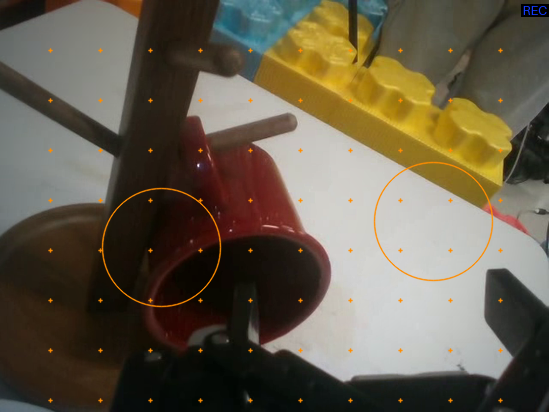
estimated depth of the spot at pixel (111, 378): 29.5 centimeters.
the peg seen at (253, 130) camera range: 25.2 centimeters.
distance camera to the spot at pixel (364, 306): 42.0 centimeters.
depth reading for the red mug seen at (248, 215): 25.3 centimeters.
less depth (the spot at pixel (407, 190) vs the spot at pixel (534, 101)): The spot at pixel (407, 190).
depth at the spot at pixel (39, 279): 32.1 centimeters.
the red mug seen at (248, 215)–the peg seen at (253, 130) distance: 4.1 centimeters.
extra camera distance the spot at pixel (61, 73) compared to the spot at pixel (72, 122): 25.8 centimeters.
